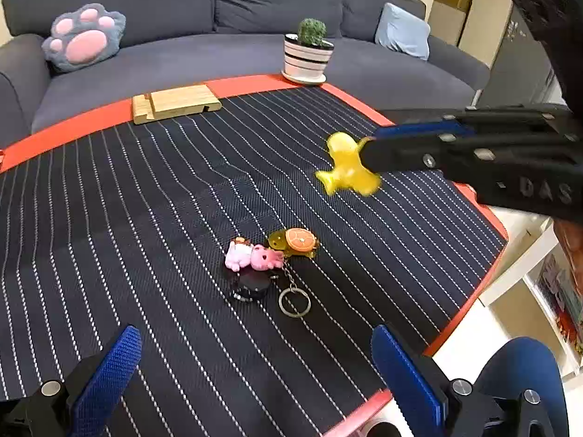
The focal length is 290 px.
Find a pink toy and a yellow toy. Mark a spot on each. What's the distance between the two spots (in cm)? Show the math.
Pink toy: pixel (264, 257), depth ≈ 21.7 cm
Yellow toy: pixel (347, 175), depth ≈ 14.7 cm
Offset across the image ≈ 6.3 cm
Depth offset = 21.7 − 14.7 = 7.0 cm
Total distance = √(offset across the image² + depth offset²) = √(6.3² + 7.0²) = 9.4 cm
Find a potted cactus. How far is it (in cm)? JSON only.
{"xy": [305, 49], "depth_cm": 41.6}
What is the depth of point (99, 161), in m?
0.298
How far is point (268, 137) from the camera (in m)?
0.349
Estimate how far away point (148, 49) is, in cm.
73.2
